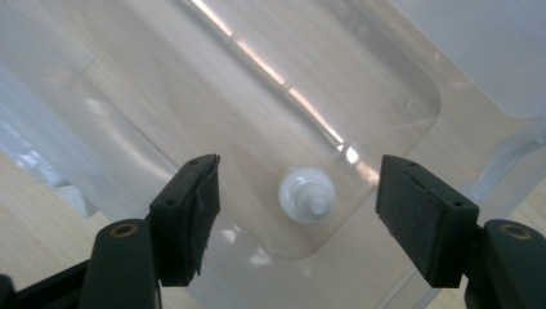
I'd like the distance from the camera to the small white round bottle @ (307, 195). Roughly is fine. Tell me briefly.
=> Looking through the camera, the small white round bottle @ (307, 195) is about 199 mm away.
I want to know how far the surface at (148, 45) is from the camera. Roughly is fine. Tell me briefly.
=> Seen from the camera, the surface at (148, 45) lies at a depth of 204 mm.
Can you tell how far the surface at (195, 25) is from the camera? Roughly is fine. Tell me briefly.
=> From where the picture was taken, the surface at (195, 25) is about 205 mm away.
